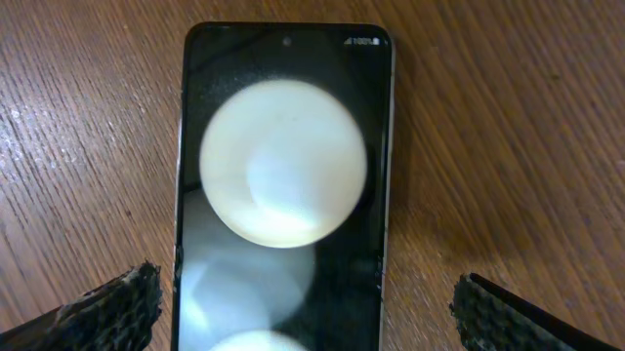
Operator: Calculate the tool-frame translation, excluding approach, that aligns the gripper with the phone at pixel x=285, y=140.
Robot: left by 0.009 m, up by 0.034 m
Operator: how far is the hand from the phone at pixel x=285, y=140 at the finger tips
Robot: approx 0.050 m
